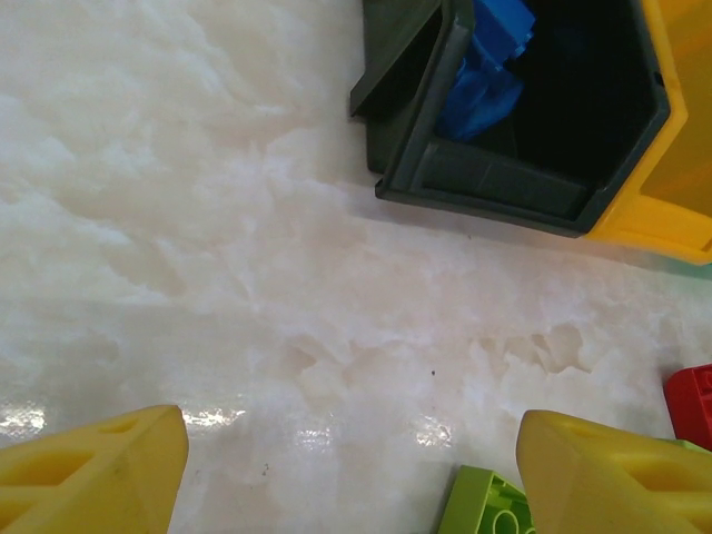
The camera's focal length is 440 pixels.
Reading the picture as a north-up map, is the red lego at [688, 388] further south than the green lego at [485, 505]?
no
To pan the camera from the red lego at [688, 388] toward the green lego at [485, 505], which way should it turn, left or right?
left
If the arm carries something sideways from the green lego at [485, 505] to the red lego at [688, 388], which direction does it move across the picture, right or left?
right
